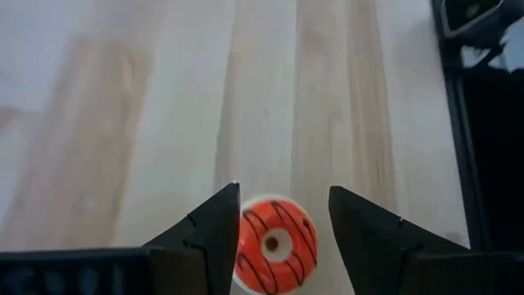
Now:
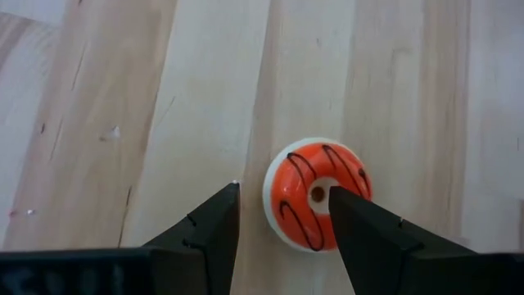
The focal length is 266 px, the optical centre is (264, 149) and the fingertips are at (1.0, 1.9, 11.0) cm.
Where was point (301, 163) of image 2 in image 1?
[254, 219]
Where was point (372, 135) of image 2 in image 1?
[317, 189]
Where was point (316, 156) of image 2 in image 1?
[267, 213]
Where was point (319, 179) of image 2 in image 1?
[270, 232]
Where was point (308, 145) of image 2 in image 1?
[260, 202]
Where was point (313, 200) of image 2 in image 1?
[268, 250]
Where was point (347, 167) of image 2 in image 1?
[293, 220]
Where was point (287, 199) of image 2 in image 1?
[244, 252]
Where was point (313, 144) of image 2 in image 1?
[264, 201]
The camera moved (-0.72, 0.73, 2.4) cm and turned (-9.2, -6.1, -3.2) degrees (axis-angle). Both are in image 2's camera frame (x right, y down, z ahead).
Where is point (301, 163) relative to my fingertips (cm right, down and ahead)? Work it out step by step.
Same point in image 1: (254, 219)
Lens distortion: small
Without the rotation = (254, 219) rotated by (9.2, 6.1, 3.2) degrees = (280, 175)
Shift in x = 280 - 301 = -21 px
Pixels from centre = 280 - 264 = 16 px
Depth = (focal length * move right - pixels from centre * move ahead) / shift = (266 * (-0.72) - 16 * 2.4) / (-21) = (-191.52 - 38.4) / (-21) = -229.92 / (-21) = 10.9 cm
Right of the camera = (x - centre x) * depth / focal length = (301 - 264) * 10.9 / 266 = 1.5 cm
Down from the camera = (y - centre y) * depth / focal length = (163 - 149) * 10.9 / 266 = 0.6 cm
From the fingertips = (right, down, depth) - fingertips = (1.5, 0.6, 10.9) - (1.0, 1.9, 11.0) = (0.5, -1.3, -0.1) cm
Would closing now pinch that exact spot? maybe
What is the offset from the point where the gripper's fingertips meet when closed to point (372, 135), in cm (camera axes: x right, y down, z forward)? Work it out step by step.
Same point in image 1: (317, 189)
Lens distortion: small
Without the rotation = (317, 189) rotated by (9.2, 6.1, 3.2) degrees = (345, 150)
Shift in x = 345 - 372 = -27 px
Pixels from centre = 345 - 264 = 81 px
Depth = (focal length * move right - pixels from centre * move ahead) / shift = (266 * (-0.72) - 81 * 2.4) / (-27) = (-191.52 - 194.4) / (-27) = -385.92 / (-27) = 14.3 cm
Right of the camera = (x - centre x) * depth / focal length = (372 - 264) * 14.3 / 266 = 5.8 cm
Down from the camera = (y - centre y) * depth / focal length = (135 - 149) * 14.3 / 266 = -0.8 cm
From the fingertips = (right, down, depth) - fingertips = (5.8, -0.8, 14.3) - (1.0, 1.9, 11.0) = (4.8, -2.7, 3.3) cm
Would closing now pinch that exact spot? no
